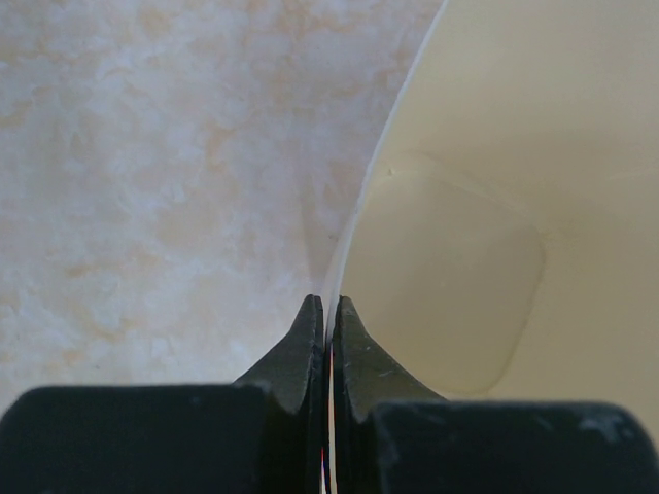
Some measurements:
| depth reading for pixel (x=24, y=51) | 13.6 in |
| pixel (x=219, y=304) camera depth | 14.9 in |
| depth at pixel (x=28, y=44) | 13.6 in |
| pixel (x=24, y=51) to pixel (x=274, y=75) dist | 7.7 in |
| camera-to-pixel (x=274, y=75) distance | 14.4 in |
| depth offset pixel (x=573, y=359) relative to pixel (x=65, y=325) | -2.5 in |
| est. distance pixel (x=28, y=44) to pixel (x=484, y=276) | 16.3 in |
